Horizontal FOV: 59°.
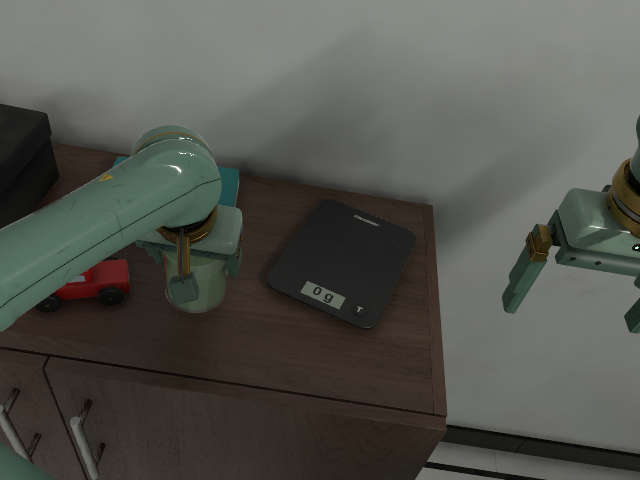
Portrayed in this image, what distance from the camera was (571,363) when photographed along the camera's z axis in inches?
51.57

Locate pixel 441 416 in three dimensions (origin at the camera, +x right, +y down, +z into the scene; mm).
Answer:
(153, 223, 716)

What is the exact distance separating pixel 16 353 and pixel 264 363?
30.3 cm

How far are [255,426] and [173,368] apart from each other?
5.23 inches

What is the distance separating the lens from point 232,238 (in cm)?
59.6

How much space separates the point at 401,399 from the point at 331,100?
0.46 meters

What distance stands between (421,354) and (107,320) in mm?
420

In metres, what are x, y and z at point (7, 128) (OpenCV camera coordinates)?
(-0.440, -0.157, 0.798)

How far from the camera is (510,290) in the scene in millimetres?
522

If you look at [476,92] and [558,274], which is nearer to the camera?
[476,92]

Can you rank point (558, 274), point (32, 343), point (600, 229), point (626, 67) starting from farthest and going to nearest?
1. point (558, 274)
2. point (626, 67)
3. point (32, 343)
4. point (600, 229)

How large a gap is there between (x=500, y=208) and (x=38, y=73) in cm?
79.9

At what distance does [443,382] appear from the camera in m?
0.75

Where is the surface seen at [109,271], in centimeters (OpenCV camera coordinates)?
(-27.9, 4.2, 75.1)

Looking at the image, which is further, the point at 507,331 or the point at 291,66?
the point at 507,331

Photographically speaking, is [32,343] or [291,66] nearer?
[32,343]

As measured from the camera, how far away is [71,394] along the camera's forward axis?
72.4cm

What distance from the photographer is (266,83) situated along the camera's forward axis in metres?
0.87

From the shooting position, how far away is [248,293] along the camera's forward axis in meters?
0.80

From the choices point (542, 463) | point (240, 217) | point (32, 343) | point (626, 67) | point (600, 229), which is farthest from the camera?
point (542, 463)

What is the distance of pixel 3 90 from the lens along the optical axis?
92.6 cm

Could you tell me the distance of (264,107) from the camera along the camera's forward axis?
0.90m

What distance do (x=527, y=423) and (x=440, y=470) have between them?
0.27m
